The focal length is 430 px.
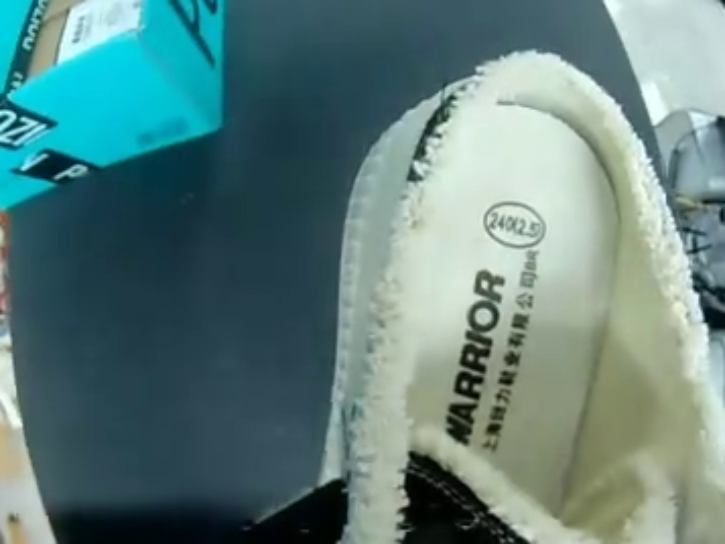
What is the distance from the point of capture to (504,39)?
35.6cm

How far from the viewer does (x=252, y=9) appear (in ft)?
1.19

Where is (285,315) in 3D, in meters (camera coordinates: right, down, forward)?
(-0.061, 0.034, 0.335)

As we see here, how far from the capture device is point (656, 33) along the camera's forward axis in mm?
1146

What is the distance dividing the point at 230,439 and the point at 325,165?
0.24 meters

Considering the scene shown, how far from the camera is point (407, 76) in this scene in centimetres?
35.2

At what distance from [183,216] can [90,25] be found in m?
0.30

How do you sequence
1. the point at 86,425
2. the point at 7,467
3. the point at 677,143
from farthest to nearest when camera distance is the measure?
the point at 7,467 → the point at 677,143 → the point at 86,425

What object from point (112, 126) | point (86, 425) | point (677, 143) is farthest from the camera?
point (677, 143)

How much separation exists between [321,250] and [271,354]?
0.300ft

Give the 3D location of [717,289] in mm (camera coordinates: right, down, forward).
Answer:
(947, 3, 857)

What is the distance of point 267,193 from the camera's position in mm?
344

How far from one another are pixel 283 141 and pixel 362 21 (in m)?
0.14

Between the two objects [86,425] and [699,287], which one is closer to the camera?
[86,425]

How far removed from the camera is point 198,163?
348 mm

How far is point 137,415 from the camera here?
32.8cm

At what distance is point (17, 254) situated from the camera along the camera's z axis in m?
0.34

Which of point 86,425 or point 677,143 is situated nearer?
point 86,425

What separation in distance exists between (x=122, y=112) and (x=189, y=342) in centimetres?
19.5

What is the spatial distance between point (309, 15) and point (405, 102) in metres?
0.14

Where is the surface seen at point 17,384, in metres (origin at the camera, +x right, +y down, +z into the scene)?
(-0.363, 0.103, 0.331)

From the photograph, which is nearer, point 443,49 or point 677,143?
point 443,49

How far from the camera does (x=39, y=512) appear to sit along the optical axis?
998 mm
